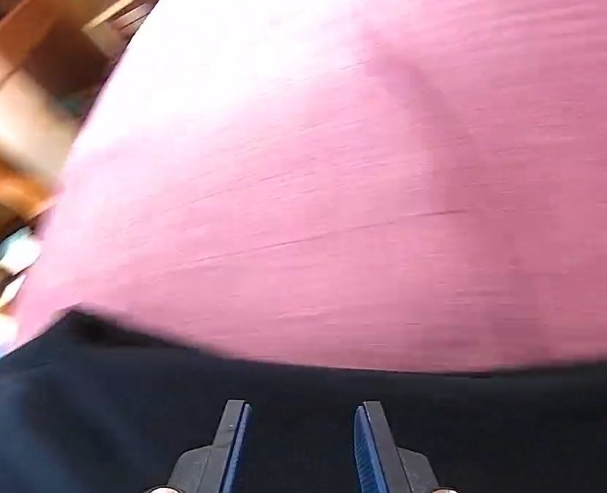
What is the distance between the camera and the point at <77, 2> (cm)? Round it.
170 cm

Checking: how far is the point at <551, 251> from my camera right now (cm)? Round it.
18 cm

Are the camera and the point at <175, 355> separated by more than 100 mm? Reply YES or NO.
YES

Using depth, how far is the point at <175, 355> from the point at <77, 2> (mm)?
2164 mm

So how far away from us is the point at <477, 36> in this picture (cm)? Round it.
29 cm

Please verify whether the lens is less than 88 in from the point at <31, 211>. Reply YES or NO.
YES

